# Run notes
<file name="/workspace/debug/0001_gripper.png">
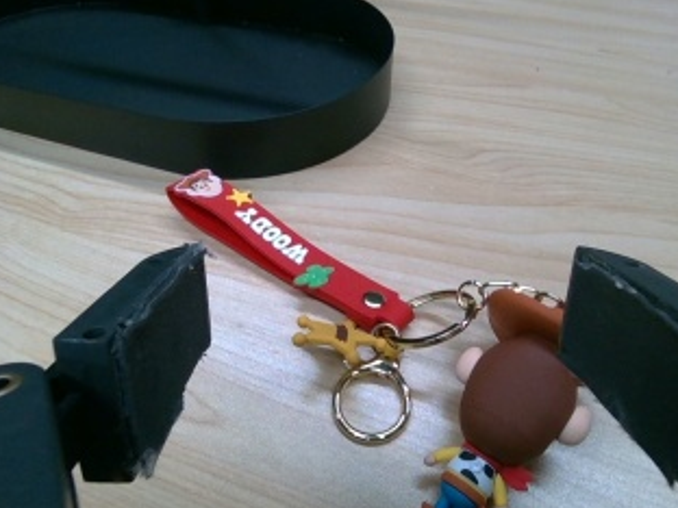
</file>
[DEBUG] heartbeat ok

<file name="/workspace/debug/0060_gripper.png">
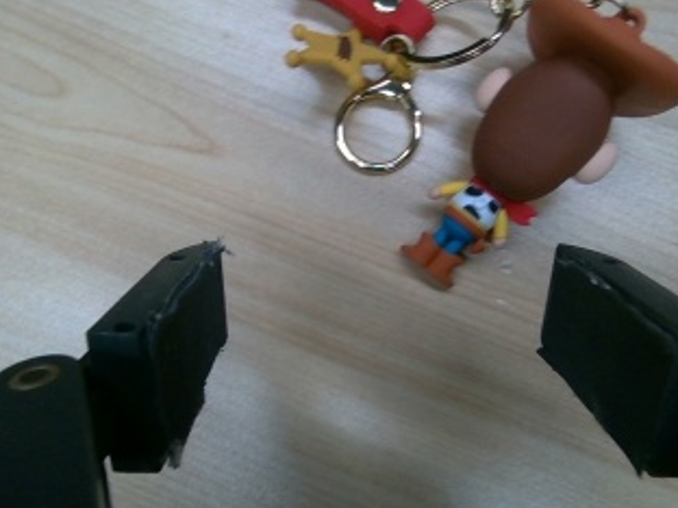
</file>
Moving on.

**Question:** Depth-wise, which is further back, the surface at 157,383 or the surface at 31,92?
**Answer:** surface at 31,92

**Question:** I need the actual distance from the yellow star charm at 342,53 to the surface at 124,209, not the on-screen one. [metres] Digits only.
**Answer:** 0.073

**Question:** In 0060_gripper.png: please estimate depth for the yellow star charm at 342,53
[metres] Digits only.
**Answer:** 0.121

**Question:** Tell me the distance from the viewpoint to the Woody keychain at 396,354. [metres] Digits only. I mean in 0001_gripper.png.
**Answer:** 0.146

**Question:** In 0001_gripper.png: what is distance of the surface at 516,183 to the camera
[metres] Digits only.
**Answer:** 0.209

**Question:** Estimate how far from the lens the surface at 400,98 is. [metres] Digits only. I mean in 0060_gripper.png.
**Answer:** 0.129

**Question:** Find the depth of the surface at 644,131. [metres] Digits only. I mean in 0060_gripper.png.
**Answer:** 0.126

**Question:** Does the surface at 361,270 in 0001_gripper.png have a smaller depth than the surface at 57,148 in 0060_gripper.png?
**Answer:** no

